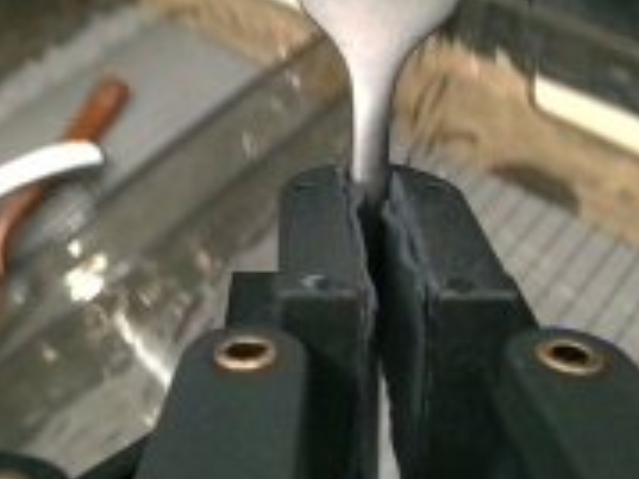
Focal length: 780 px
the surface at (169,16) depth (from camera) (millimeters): 426
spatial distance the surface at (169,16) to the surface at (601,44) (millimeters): 239
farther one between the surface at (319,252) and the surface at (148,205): surface at (148,205)
